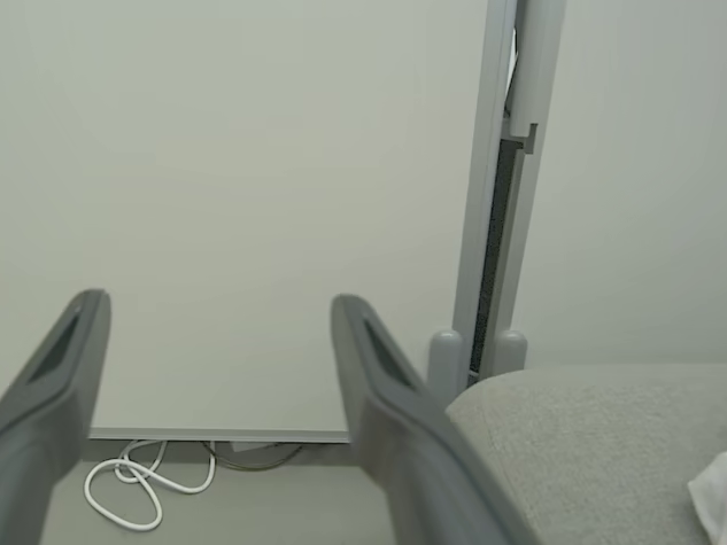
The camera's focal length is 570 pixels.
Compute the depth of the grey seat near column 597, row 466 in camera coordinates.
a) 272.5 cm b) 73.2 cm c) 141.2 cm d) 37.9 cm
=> d
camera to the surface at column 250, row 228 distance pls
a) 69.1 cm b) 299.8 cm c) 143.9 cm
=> a
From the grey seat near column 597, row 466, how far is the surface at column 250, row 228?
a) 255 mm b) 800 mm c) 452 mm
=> c
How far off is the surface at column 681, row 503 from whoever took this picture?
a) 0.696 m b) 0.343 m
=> b
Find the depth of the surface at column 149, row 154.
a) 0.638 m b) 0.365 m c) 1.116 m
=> a
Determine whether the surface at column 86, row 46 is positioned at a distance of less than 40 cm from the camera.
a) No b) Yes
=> a
